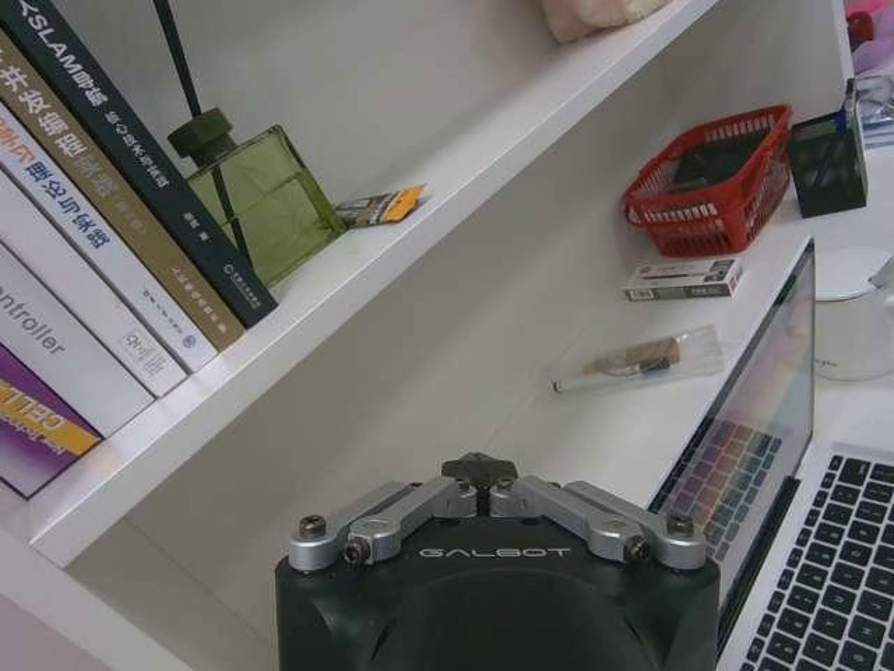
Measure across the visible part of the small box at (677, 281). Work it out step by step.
Real size: about 15.1 cm
Opposite edges: (626, 285), (741, 276)
Size in pixels = sqrt((741 - 626)^2 + (285 - 276)^2) = 115 px
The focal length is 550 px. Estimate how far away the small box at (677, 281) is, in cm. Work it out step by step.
Depth = focal length * real size / size in pixels = 550 * 15.1 / 115 = 72.2 cm
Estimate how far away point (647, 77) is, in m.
0.885
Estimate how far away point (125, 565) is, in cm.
32.7
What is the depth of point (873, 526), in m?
0.392
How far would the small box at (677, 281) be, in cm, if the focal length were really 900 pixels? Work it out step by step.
Depth = focal length * real size / size in pixels = 900 * 15.1 / 115 = 118.2 cm
